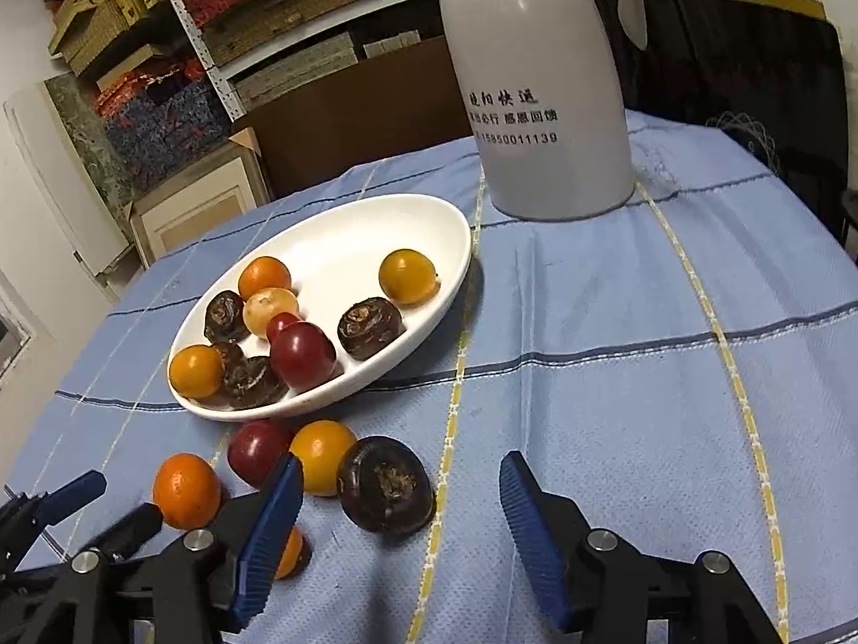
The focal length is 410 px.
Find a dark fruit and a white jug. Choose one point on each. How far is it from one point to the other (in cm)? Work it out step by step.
Dark fruit: at (385, 485), depth ≈ 16.9 cm
White jug: at (537, 67), depth ≈ 22.6 cm
Offset in the image plane ≈ 27.7 cm
Depth offset = 22.6 − 16.9 = 5.7 cm
Total distance = √(offset in the image plane² + depth offset²) = √(27.7² + 5.7²) = 28.3 cm
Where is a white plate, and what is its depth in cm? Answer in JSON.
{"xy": [333, 248], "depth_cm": 38.3}
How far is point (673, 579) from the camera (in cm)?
6.4
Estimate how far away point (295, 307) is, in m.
0.298
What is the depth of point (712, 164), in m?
0.276
